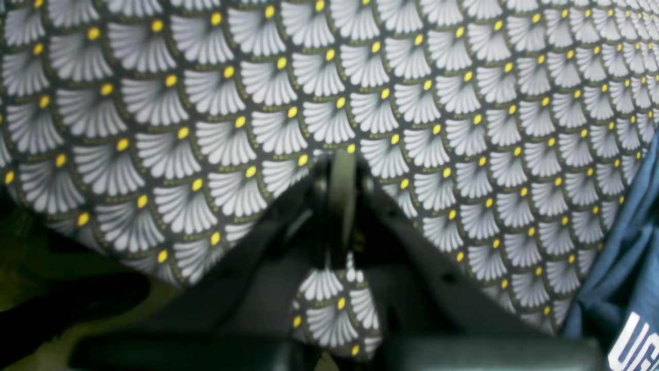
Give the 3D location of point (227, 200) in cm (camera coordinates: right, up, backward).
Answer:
(-5.7, -0.7, -14.8)

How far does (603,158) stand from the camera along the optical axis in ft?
0.66

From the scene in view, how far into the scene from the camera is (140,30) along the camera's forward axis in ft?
0.46

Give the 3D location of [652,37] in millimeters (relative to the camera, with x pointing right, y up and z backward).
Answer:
(246, 117, -210)

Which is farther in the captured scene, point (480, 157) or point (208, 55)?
point (480, 157)

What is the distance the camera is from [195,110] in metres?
0.14

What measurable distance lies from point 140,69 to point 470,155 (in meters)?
0.19

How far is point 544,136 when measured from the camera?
190 millimetres

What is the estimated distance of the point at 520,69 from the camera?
186mm

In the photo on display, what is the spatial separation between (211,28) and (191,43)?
1.3 centimetres

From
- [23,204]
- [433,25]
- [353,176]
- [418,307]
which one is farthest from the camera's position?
[433,25]

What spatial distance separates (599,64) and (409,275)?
9.60 inches

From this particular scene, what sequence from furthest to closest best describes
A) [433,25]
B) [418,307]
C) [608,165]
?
[608,165] > [433,25] > [418,307]

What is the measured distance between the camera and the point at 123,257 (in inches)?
5.39

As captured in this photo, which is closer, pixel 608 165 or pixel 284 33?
pixel 284 33

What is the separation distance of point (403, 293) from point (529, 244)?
164mm

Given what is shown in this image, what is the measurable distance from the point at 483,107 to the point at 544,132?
5.1 centimetres

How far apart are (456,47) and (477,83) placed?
0.087ft

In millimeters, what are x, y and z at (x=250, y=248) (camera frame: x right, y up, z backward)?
(-22, -15, -71)

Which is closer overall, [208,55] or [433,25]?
[208,55]

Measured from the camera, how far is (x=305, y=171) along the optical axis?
0.16 metres

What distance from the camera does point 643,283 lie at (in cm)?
19.4

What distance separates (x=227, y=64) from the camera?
14.9cm
